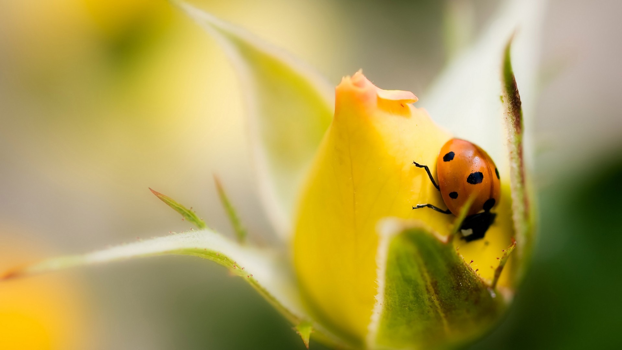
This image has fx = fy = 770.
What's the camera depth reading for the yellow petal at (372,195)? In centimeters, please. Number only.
5.3
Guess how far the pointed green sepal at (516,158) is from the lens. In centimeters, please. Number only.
5.2
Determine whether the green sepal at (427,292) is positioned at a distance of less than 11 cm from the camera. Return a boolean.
True
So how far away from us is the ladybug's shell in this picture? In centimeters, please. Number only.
5.4
